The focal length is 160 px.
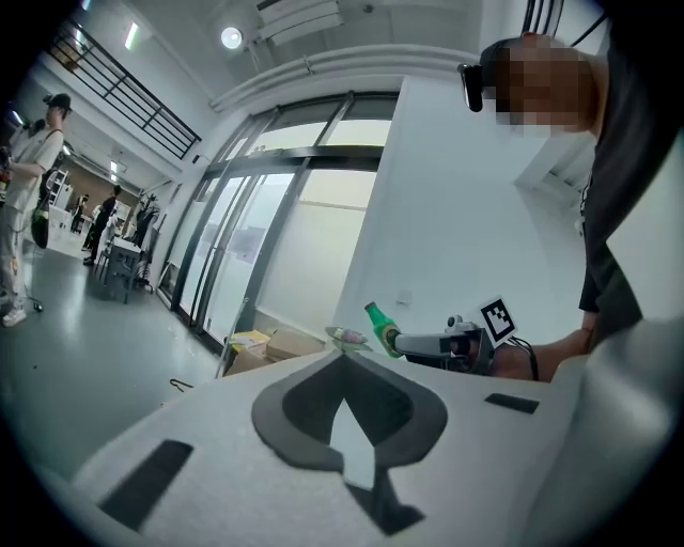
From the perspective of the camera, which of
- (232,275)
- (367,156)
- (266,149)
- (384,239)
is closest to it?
(384,239)

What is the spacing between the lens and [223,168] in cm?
223.5

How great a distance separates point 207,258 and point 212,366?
137.4 centimetres

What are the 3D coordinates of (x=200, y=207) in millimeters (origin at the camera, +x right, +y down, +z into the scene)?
(-2497, -1124, 2235)

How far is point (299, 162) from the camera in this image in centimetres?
181.6

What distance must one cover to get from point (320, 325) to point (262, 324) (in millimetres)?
660

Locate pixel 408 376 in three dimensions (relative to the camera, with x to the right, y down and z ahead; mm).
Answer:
(33, 51, 67)

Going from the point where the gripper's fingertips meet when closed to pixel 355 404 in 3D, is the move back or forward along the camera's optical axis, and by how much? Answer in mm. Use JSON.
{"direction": "back", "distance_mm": 22}

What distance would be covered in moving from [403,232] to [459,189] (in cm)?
59.4

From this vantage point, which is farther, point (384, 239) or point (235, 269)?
point (235, 269)

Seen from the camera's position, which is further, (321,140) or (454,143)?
(321,140)

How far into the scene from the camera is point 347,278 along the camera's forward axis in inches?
40.40

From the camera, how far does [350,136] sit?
71.70 inches

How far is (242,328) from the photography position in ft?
4.961

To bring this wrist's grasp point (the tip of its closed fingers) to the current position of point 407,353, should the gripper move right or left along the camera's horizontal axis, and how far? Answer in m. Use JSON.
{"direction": "right", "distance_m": 0.081}

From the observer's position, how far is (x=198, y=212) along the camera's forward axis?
7.283ft

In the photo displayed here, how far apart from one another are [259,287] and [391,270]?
1.299 metres

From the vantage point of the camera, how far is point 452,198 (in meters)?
0.985

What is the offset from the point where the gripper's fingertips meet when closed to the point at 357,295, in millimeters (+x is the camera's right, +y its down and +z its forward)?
(96, 101, 887)

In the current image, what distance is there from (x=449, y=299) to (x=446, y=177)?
3.051 ft

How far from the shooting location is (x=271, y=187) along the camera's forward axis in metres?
1.872

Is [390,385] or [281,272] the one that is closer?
[390,385]

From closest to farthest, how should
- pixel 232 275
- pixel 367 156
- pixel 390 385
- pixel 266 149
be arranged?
pixel 390 385 < pixel 367 156 < pixel 232 275 < pixel 266 149

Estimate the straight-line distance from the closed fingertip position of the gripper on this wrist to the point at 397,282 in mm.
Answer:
923

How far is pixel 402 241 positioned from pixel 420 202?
1.130 feet

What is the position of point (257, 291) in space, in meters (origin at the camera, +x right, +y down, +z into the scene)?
(-0.860, 0.210, 1.549)

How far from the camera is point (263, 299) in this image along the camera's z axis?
1563mm
